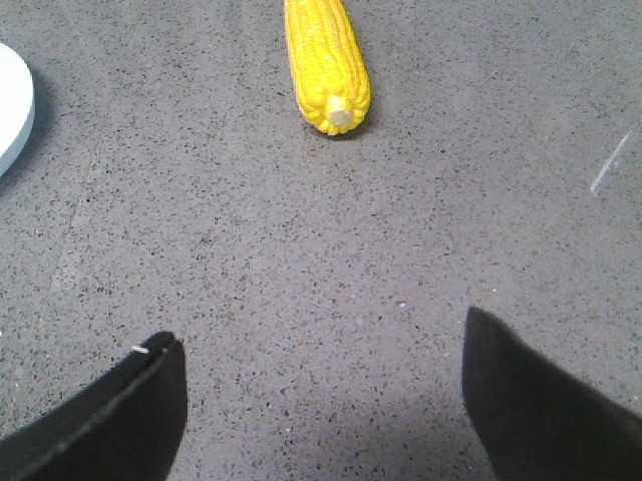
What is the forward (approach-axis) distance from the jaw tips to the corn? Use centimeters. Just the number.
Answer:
23.6
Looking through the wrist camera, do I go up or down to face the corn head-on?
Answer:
up
